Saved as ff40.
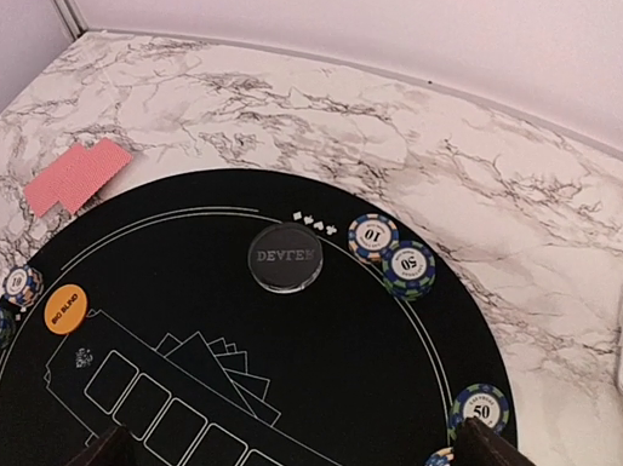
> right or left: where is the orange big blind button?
left
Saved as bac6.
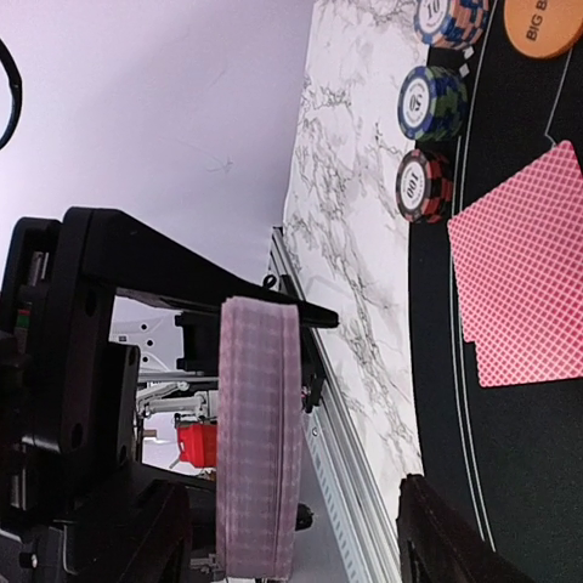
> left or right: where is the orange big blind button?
right
